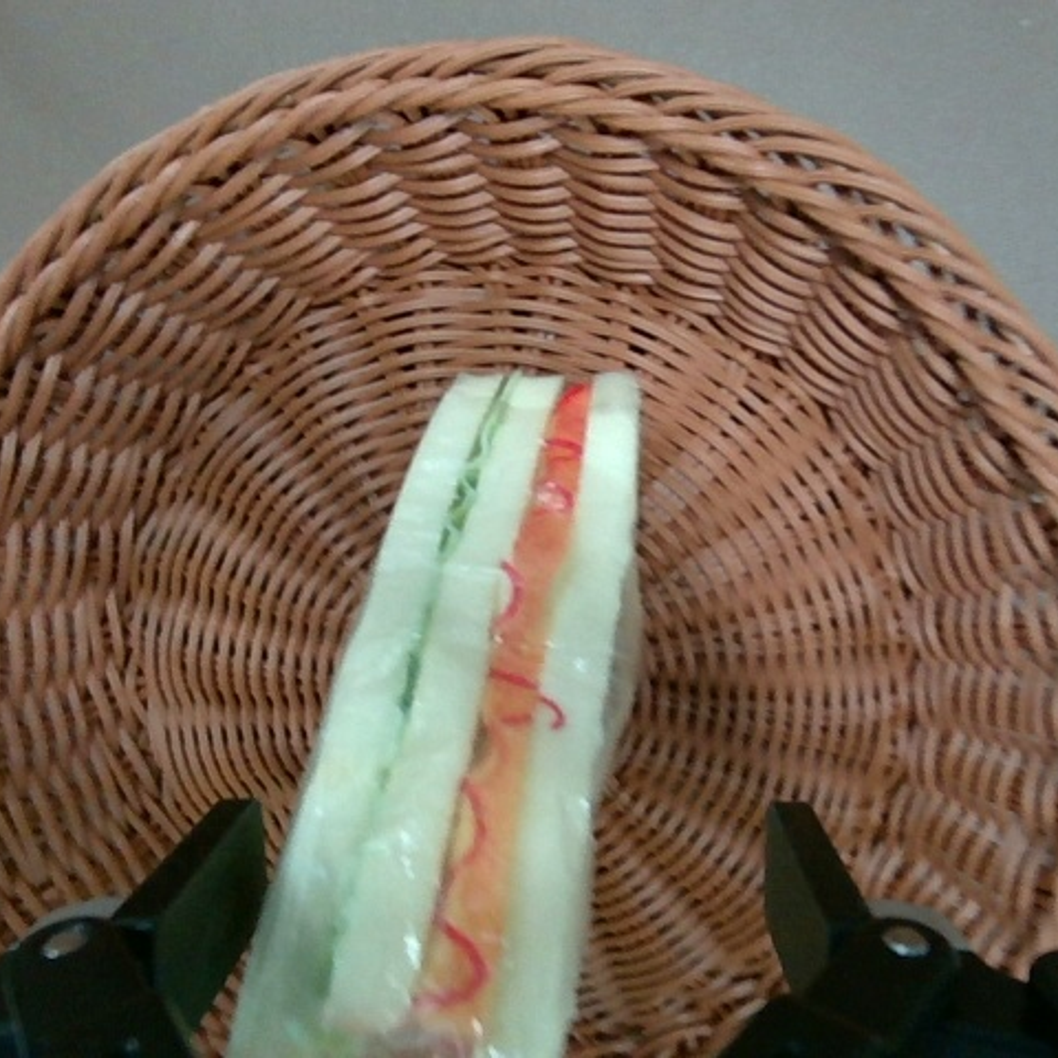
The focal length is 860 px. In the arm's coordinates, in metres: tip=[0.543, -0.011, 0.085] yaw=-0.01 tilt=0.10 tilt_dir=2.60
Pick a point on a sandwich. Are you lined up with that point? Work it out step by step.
Sandwich: at (505, 660)
Spot straight below the gripper: (522, 814)
Gap right in the picture ≈ -0.001 m
Gap up in the picture ≈ 0.032 m
Picture right, in the arm's axes = (cos(yaw), sin(yaw)) = (cos(-0.01), sin(-0.01)) = (1.000, -0.010)
Picture up, in the arm's axes = (-sin(yaw), cos(yaw)) = (0.010, 1.000)
Move = gap right × picture right + gap up × picture up = -0.001 × (1.000, -0.010) + 0.032 × (0.010, 1.000) = (-0.001, 0.032) m
New position = tip + move = (0.543, -0.011) + (-0.001, 0.032) = (0.542, 0.021) m
Length of the move = √((-0.001)² + 0.032²) = 0.032 m
Lined up (within 0.02 m)? 0.032 ≥ 0.02, so no
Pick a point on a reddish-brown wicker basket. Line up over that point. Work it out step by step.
Reddish-brown wicker basket: at (865, 441)
Spot straight below the gripper: (522, 814)
Gap right in the picture ≈ 0.077 m
Gap up in the picture ≈ 0.070 m
Picture right, in the arm's axes = (cos(yaw), sin(yaw)) = (cos(-0.01), sin(-0.01)) = (1.000, -0.010)
Picture up, in the arm's axes = (-sin(yaw), cos(yaw)) = (0.010, 1.000)
Move = gap right × picture right + gap up × picture up = 0.077 × (1.000, -0.010) + 0.070 × (0.010, 1.000) = (0.078, 0.069) m
New position = tip + move = (0.543, -0.011) + (0.078, 0.069) = (0.621, 0.058) m
Length of the move = √(0.078² + 0.069²) = 0.104 m
Lined up before moving (within 0.02 m)? 0.104 ≥ 0.02, so no
